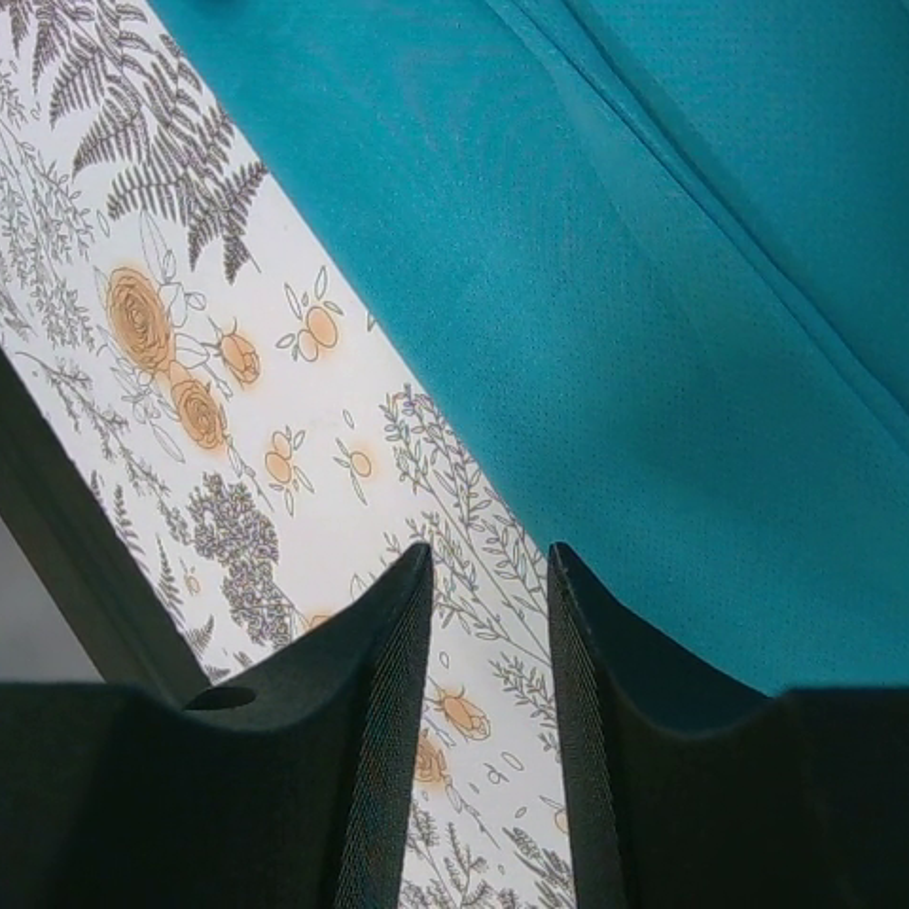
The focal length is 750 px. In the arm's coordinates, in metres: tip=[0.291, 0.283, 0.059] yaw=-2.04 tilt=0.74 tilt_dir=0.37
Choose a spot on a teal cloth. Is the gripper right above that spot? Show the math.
Teal cloth: pixel (735, 273)
Spot straight below the gripper: (582, 488)
Gap right in the image ~ 0.031 m
Gap up in the image ~ 0.054 m
Image right, in the arm's axes = (cos(yaw), sin(yaw)) = (cos(-2.04), sin(-2.04)) = (-0.452, -0.892)
Image up, in the arm's axes = (-sin(yaw), cos(yaw)) = (0.892, -0.452)
Move = gap right * image right + gap up * image up = 0.031 * (-0.452, -0.892) + 0.054 * (0.892, -0.452) = (0.034, -0.052) m
Goal = tip + move = (0.291, 0.283) + (0.034, -0.052) = (0.325, 0.231) m
Length of the move = sqrt(0.034**2 + (-0.052)**2) = 0.062 m
Lined up (within 0.02 m)? 0.062 >= 0.02, so no
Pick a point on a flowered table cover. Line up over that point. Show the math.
Flowered table cover: pixel (256, 444)
Spot straight below the gripper: (582, 488)
Gap right in the image ~ -0.129 m
Gap up in the image ~ -0.020 m (as if seen from straight overhead; perspective puts the point's pixel above the landing spot)
Image right, in the arm's axes = (cos(yaw), sin(yaw)) = (cos(-2.04), sin(-2.04)) = (-0.452, -0.892)
Image up, in the arm's axes = (-sin(yaw), cos(yaw)) = (0.892, -0.452)
Move = gap right * image right + gap up * image up = -0.129 * (-0.452, -0.892) + (-0.020) * (0.892, -0.452) = (0.040, 0.124) m
Goal = tip + move = (0.291, 0.283) + (0.040, 0.124) = (0.331, 0.407) m
Length of the move = sqrt(0.040**2 + 0.124**2) = 0.130 m
Lined up before the move (within 0.02 m)? 0.130 >= 0.02, so no
